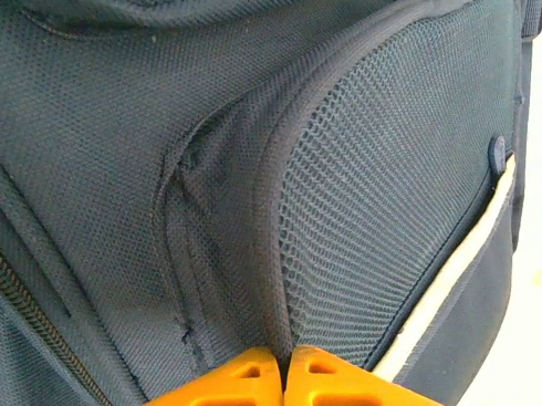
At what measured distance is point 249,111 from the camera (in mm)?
100

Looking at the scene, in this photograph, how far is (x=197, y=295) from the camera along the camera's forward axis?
11.0cm

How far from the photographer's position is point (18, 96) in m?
0.080

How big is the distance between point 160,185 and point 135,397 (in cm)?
5.7

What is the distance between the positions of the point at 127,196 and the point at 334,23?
7.8 centimetres

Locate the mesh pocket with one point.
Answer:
(394, 203)

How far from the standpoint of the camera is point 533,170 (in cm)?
48.9

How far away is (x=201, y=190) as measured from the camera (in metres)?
0.104

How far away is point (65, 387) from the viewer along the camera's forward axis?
0.356ft

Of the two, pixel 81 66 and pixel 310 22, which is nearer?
pixel 81 66

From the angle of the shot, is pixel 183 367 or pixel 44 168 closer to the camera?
pixel 44 168

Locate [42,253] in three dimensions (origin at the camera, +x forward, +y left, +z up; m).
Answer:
(0.090, 0.048, -0.011)

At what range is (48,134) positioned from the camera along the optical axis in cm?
8.5

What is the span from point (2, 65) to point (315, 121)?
60 mm

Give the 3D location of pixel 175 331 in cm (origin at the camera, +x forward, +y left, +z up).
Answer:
(11.3, 2.5, -3.4)

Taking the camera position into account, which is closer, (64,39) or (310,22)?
(64,39)

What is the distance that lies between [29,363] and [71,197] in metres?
0.044

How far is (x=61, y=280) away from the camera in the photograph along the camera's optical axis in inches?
3.70
